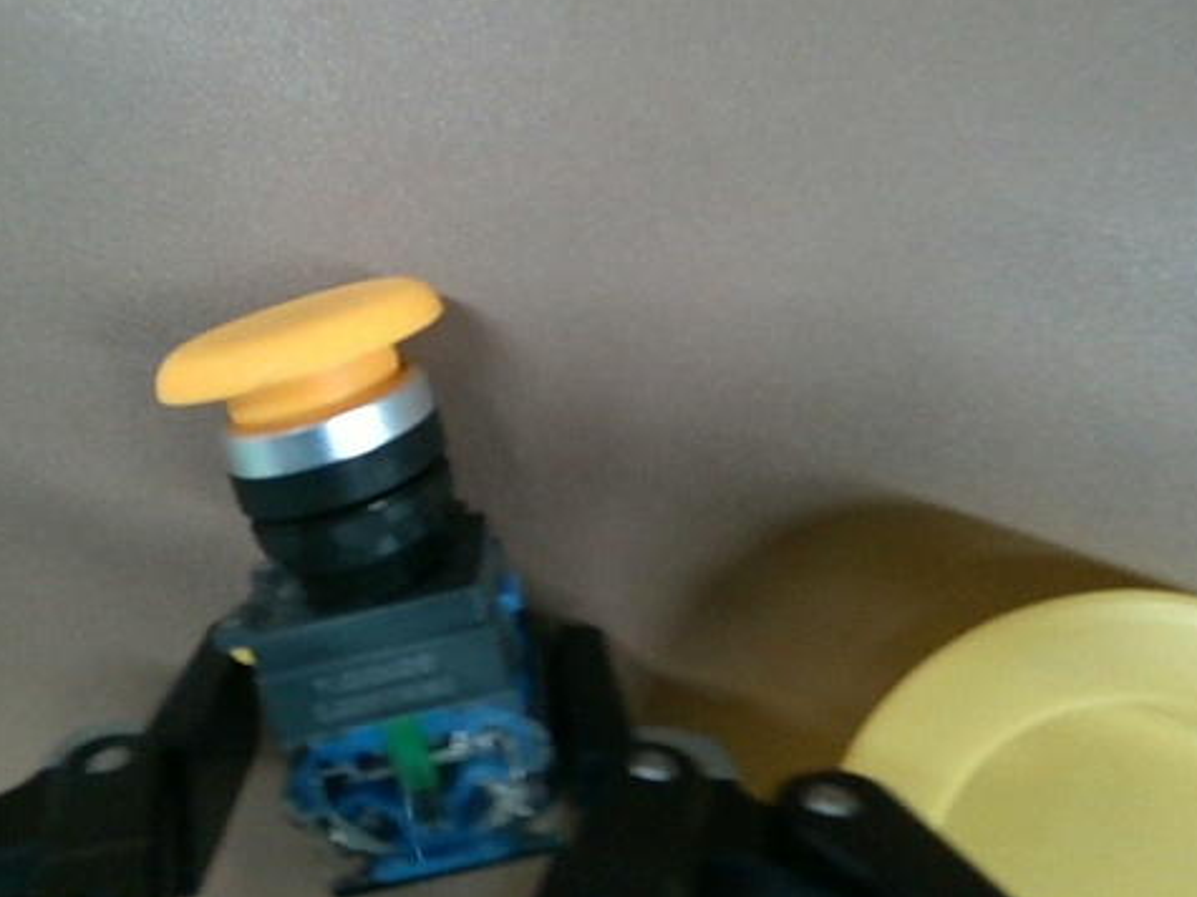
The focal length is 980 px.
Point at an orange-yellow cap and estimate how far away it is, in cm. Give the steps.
Position in the image: (298, 361)
Edges: (181, 404), (442, 311)
Span in pixels = √((442 - 181)² + (404 - 311)²) = 277 px
Actual span ≈ 3.6 cm
Distance from the camera = focal length · actual span / span in pixels = 980 · 3.6 / 277 = 12.7 cm
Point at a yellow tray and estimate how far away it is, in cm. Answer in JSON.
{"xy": [1087, 739], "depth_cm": 14.9}
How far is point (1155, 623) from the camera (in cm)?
11.8
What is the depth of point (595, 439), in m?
0.150
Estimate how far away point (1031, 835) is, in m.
0.151
